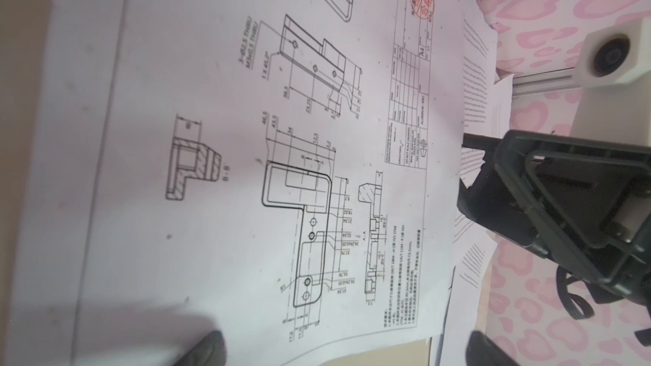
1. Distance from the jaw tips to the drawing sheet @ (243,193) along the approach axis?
28 millimeters
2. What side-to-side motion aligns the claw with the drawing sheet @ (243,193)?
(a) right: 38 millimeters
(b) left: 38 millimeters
(b) left: 38 millimeters
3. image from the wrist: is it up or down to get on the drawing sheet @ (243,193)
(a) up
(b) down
(a) up
